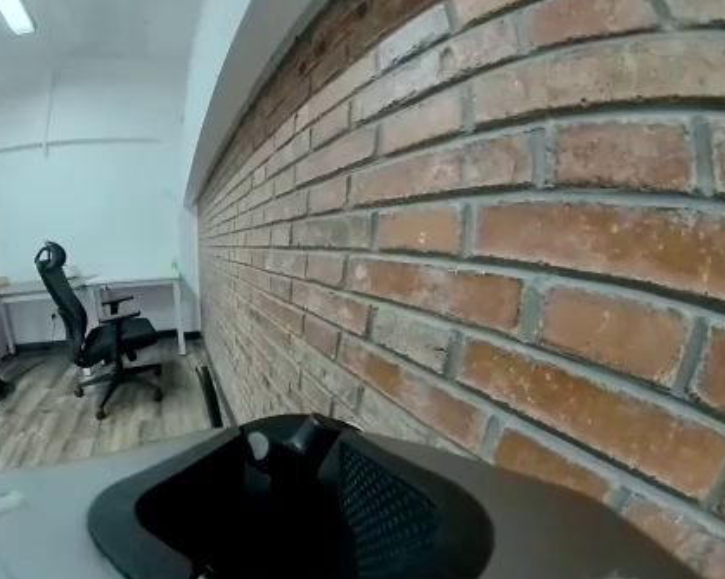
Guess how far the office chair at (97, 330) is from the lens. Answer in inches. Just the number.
44.7
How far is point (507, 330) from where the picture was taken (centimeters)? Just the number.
20.8
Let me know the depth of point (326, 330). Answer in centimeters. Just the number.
42.1
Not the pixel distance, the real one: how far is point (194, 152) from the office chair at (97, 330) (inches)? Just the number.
53.4
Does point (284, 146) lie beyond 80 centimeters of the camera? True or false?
False
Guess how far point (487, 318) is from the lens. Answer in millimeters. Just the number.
222
